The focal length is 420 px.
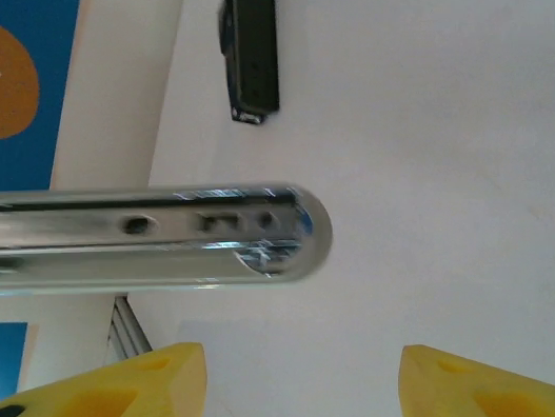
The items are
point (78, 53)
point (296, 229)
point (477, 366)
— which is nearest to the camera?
point (477, 366)

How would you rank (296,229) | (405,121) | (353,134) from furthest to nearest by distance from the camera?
1. (353,134)
2. (405,121)
3. (296,229)

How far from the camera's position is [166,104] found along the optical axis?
616 millimetres

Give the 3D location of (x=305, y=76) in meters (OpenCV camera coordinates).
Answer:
(0.021, -0.095, 0.297)

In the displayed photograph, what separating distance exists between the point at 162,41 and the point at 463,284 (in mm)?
659

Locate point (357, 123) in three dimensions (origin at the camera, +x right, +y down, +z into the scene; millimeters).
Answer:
(47, -50, 241)

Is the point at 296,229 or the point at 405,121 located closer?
the point at 296,229

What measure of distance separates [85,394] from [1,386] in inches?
29.57

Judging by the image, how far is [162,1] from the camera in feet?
2.228

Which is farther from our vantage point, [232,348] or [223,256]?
[232,348]

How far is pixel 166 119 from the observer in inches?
23.83

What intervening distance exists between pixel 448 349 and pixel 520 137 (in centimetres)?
9.1

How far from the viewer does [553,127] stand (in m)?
0.146

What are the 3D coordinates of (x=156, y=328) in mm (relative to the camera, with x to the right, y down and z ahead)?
(-148, 147, 511)

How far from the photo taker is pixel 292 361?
0.861 feet

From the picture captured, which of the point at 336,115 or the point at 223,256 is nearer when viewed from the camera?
the point at 223,256

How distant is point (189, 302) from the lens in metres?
0.430

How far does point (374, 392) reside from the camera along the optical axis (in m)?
0.201

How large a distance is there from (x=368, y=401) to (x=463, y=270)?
8.6 centimetres

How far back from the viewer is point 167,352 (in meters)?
0.085

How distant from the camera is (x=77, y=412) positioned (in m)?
0.069

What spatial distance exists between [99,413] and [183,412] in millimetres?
15

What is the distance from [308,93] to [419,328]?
17.8cm
